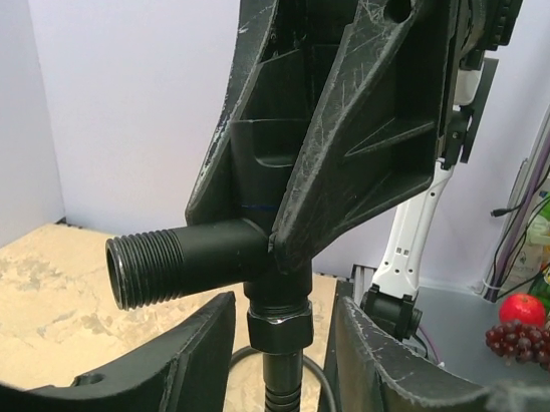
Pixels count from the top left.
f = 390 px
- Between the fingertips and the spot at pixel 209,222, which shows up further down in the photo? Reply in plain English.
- The fingertips are further down in the photo.
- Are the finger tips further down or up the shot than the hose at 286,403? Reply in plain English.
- The finger tips are further up in the shot.
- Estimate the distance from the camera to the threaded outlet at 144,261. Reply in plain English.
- The depth is 100 mm.
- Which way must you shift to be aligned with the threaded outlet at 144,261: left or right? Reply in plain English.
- Left, no doubt.
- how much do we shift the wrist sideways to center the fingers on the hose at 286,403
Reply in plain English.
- 1 mm to the right, more or less.
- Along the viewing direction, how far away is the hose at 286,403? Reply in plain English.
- About 142 mm from the camera.
